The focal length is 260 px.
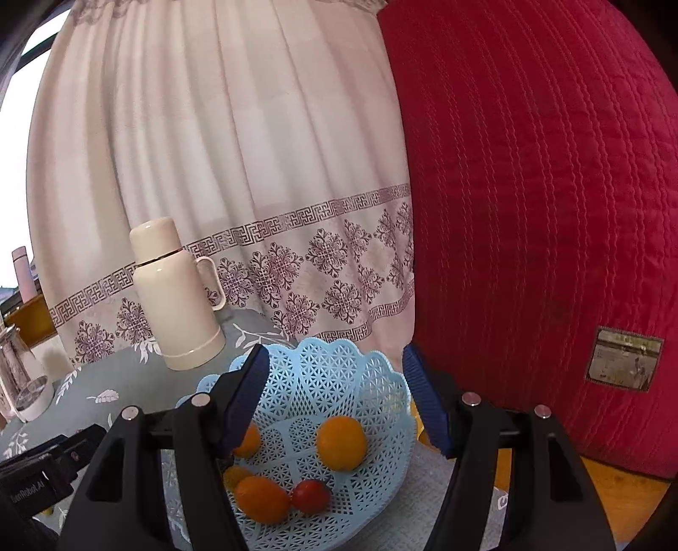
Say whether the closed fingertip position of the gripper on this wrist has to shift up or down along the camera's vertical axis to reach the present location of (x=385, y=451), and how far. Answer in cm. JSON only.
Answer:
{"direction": "down", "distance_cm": 8.2}

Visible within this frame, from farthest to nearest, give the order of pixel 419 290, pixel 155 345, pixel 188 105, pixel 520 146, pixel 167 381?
pixel 419 290, pixel 520 146, pixel 188 105, pixel 155 345, pixel 167 381

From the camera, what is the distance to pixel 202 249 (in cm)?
60.1

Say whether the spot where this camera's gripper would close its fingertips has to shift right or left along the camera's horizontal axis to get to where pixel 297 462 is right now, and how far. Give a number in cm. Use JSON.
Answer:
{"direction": "left", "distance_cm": 3.3}

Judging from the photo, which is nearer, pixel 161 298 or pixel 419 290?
pixel 161 298

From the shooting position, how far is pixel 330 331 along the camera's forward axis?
0.84 meters

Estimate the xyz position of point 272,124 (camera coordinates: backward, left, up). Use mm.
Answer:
(-655, 188, 456)

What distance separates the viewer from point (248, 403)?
8.4cm

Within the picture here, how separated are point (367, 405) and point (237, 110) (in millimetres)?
788

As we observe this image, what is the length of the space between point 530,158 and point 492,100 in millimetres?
245

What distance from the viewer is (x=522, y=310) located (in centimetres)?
66.7

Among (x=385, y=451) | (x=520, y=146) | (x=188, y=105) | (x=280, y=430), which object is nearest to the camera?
(x=385, y=451)

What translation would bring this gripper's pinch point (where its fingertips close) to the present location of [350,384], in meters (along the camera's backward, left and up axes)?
(-0.097, -0.012, -0.059)

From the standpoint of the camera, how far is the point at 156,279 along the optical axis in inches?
13.01

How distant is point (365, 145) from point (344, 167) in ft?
0.42

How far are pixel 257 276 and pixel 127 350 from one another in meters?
0.38

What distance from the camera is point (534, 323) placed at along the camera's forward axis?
628mm

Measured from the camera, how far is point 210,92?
49.8cm

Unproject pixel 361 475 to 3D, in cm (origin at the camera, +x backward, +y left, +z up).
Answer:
(-14.9, -1.8, -14.1)

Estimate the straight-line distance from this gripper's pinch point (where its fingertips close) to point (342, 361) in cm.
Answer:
11.8

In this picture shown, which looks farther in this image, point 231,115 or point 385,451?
point 231,115

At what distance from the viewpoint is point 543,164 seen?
523mm

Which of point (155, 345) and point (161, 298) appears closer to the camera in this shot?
point (161, 298)

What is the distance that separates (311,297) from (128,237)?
56.1cm

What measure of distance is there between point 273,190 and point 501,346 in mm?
888

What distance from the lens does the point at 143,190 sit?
1.638 feet

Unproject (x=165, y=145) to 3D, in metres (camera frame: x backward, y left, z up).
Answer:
(-0.493, 0.436, 0.341)
